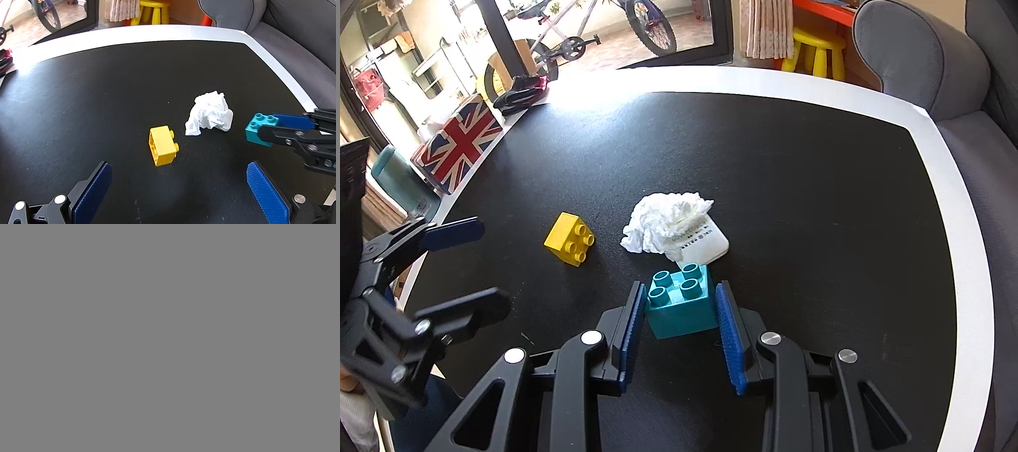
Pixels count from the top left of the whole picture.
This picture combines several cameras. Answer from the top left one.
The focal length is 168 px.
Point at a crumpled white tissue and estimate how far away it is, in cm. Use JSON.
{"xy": [209, 114], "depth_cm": 20.2}
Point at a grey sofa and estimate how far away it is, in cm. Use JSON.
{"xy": [300, 23], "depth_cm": 69.5}
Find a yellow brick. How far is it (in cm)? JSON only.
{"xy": [163, 145], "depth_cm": 16.2}
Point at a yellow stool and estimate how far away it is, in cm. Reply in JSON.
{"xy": [155, 10], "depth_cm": 107.5}
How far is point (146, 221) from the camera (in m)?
0.142
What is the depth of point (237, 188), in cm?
18.1
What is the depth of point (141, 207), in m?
0.150
